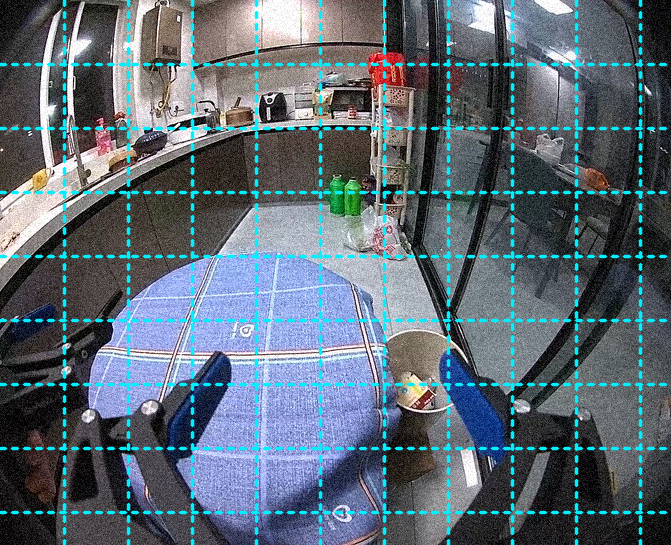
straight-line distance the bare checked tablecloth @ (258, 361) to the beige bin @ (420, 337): 0.34 m
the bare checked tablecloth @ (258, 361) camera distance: 0.36 m
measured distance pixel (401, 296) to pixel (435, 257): 0.33 m
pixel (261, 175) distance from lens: 2.17 m
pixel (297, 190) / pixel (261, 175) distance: 0.37 m
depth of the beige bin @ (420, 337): 0.53 m
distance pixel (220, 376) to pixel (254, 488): 0.22 m
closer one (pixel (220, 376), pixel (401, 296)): pixel (220, 376)
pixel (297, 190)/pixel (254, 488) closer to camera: pixel (254, 488)
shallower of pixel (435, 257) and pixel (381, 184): pixel (435, 257)
